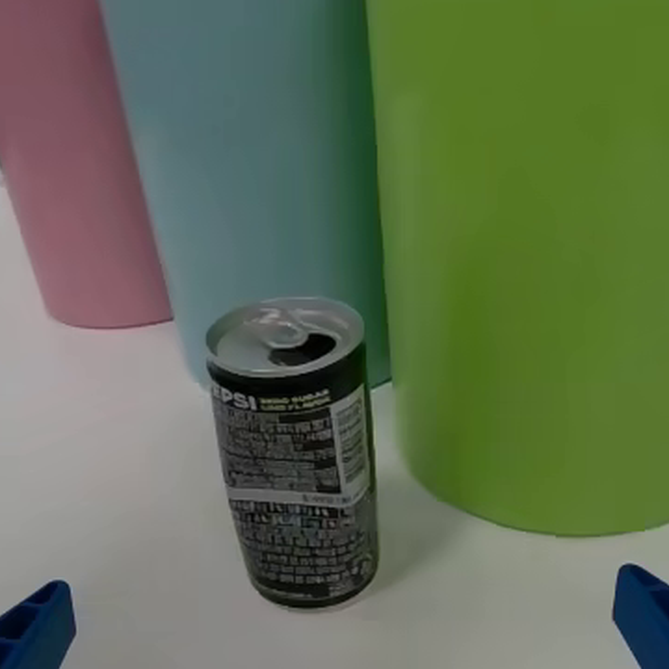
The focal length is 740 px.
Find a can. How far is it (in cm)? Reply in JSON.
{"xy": [292, 422], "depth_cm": 22.5}
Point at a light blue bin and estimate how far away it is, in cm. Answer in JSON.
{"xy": [246, 91], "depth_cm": 30.8}
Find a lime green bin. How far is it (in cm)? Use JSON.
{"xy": [584, 145], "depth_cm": 21.1}
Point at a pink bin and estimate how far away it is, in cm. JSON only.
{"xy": [36, 51], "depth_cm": 39.7}
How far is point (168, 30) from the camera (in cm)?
30.0
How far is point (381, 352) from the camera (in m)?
0.394
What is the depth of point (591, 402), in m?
0.257
